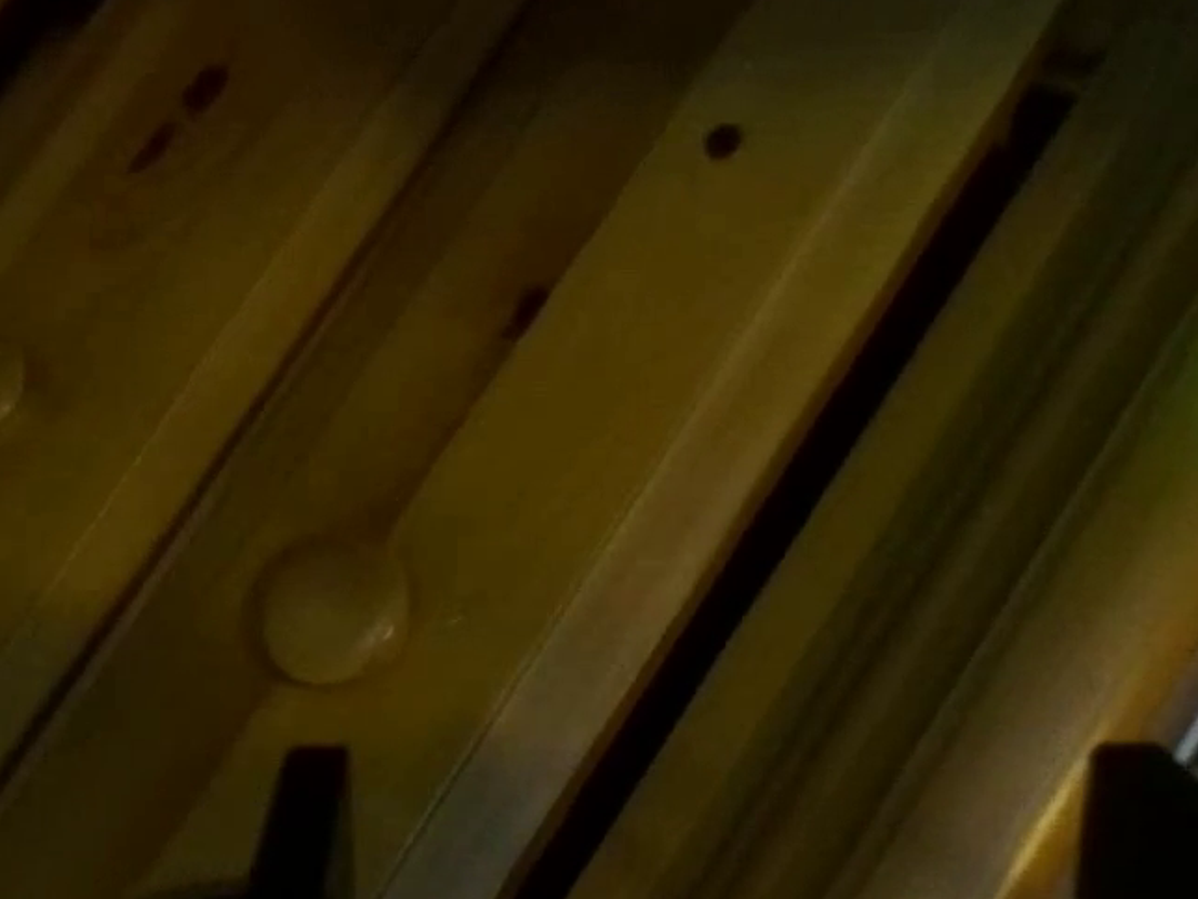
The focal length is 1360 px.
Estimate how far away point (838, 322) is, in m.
0.36
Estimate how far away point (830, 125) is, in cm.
38.6
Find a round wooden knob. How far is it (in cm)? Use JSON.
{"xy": [337, 583], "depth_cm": 37.6}
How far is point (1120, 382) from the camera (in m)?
0.33
